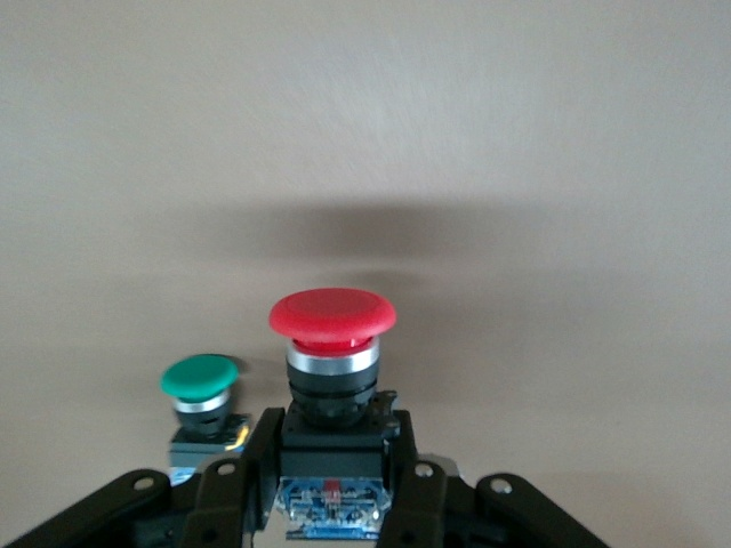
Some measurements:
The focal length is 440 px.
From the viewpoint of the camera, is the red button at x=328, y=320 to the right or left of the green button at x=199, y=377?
right
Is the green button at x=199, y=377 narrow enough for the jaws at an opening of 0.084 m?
yes
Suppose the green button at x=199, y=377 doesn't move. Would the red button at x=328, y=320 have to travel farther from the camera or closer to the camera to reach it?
farther
